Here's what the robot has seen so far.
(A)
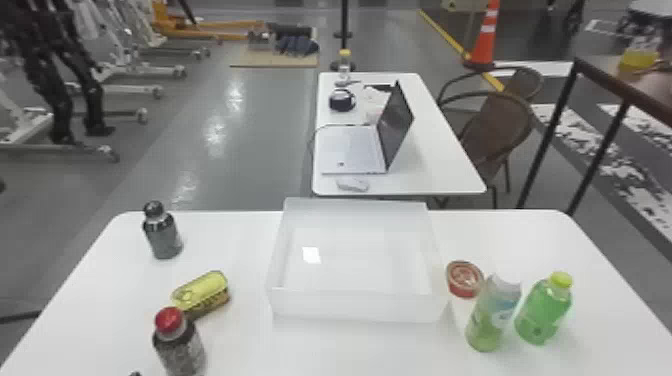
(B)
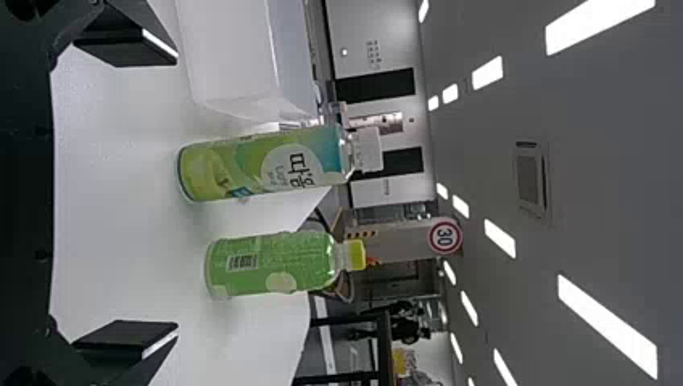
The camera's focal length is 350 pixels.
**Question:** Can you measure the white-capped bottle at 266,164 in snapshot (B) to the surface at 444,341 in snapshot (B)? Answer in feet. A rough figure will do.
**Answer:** ~41 feet

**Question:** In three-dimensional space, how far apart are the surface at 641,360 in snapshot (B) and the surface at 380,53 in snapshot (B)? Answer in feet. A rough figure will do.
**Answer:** ~32 feet

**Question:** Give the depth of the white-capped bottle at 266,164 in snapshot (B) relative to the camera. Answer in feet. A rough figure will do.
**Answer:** ~1 foot

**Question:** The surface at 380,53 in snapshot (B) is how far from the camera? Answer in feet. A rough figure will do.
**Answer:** ~35 feet

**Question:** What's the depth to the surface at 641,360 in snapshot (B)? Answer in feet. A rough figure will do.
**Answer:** ~8 feet

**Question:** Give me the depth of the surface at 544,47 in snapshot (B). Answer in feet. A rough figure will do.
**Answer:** ~11 feet

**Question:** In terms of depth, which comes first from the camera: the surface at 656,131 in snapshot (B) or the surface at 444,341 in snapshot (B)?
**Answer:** the surface at 656,131 in snapshot (B)

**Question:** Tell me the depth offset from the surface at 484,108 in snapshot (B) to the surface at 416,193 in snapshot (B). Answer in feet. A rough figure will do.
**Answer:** ~19 feet

